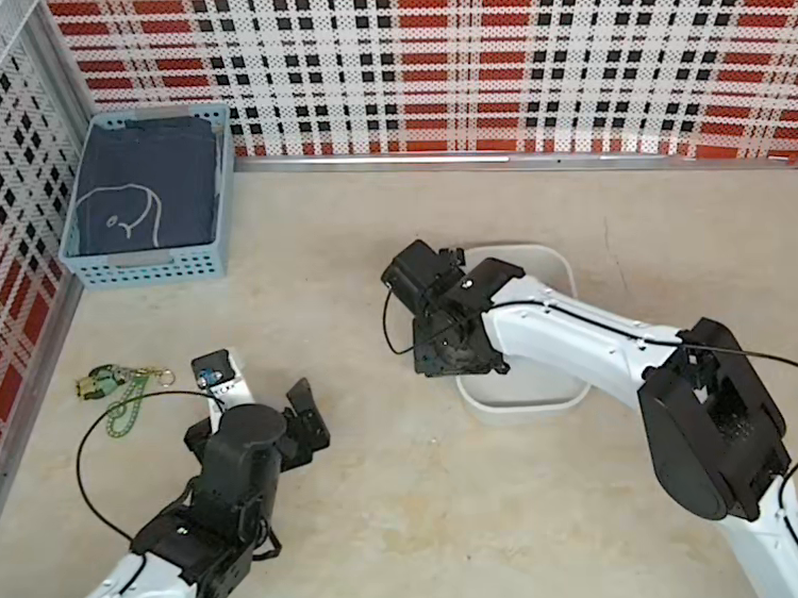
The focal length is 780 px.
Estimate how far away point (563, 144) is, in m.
1.273
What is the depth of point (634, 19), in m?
1.102
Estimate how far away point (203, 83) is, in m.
1.181
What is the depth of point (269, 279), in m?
1.111
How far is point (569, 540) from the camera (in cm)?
86.7
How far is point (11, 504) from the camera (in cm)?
89.5
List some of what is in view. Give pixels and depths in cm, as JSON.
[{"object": "folded navy blue cloth", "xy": [145, 186], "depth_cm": 109.6}]
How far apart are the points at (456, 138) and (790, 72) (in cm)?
51.7
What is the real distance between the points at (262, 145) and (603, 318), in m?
0.790
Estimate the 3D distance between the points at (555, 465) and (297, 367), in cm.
34.6
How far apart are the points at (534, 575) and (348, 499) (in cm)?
22.4
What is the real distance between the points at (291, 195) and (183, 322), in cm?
25.1
